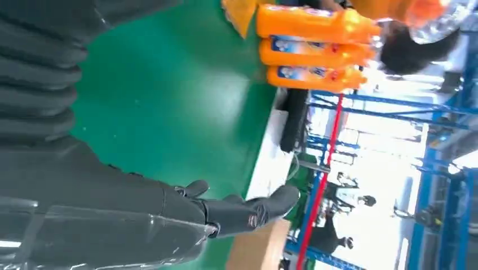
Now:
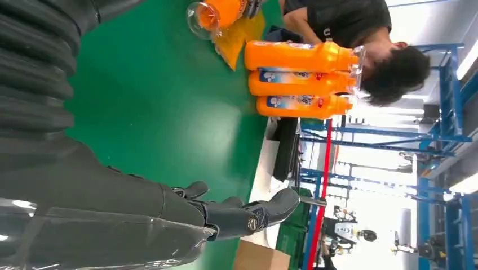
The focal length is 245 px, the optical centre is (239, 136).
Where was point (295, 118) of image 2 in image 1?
[306, 90]
